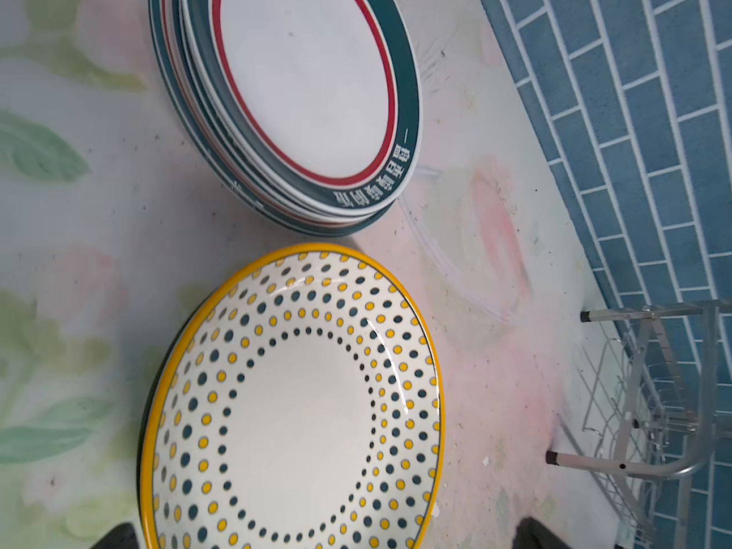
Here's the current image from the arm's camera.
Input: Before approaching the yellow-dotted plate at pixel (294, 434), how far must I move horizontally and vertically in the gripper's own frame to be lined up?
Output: Left: 2.1cm, down: 9.7cm
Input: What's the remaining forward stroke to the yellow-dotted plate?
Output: ~13.0cm
